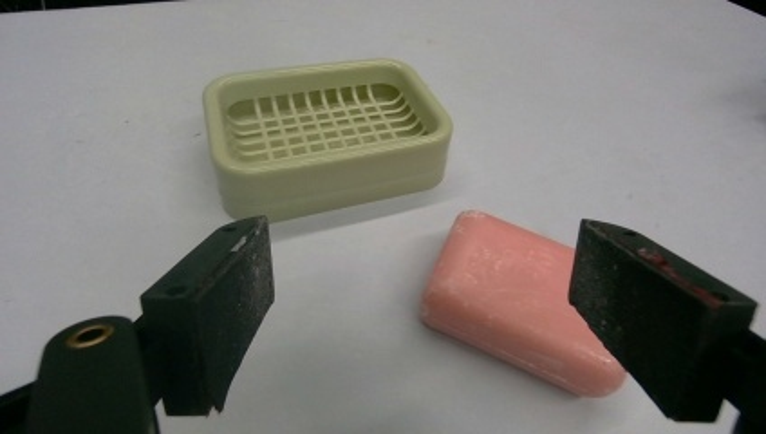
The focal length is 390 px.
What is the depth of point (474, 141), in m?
0.25
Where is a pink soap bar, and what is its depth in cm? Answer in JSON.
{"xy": [495, 302], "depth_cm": 14.4}
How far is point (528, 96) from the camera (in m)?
0.29
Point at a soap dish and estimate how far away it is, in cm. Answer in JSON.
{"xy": [331, 132], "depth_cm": 21.8}
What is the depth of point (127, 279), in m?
0.17
